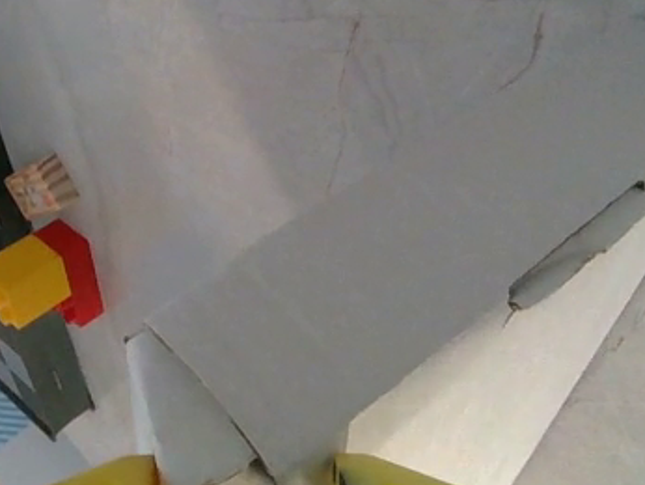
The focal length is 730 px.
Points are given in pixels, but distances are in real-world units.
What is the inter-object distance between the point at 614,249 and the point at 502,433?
49 mm

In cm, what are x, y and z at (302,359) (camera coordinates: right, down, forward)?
(-0.3, 1.5, 9.6)

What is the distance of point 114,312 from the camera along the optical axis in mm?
455

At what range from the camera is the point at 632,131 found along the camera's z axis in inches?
5.45

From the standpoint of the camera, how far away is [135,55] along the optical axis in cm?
29.2

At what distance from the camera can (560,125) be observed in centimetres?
13.6

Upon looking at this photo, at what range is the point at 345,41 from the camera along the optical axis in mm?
217

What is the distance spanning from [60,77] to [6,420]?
0.544 meters

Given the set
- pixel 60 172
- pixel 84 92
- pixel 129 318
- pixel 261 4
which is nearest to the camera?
pixel 261 4

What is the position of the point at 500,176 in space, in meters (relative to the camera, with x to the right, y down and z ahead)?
(0.029, -0.011, 0.125)

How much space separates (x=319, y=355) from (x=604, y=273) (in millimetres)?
76

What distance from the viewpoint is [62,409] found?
0.562 metres

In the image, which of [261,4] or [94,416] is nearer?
[261,4]

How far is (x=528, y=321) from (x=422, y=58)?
0.101 metres

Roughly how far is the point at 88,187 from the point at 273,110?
172 mm

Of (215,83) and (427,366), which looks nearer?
(427,366)

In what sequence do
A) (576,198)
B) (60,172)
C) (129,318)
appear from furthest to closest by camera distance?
(129,318) → (60,172) → (576,198)

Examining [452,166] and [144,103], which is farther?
[144,103]

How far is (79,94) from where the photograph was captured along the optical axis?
1.111 feet

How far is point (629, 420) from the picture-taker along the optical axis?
225mm

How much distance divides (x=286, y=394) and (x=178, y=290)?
0.295 metres

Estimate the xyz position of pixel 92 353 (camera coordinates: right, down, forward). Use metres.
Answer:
(-0.170, 0.082, 0.528)

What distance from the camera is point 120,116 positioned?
1.062 ft
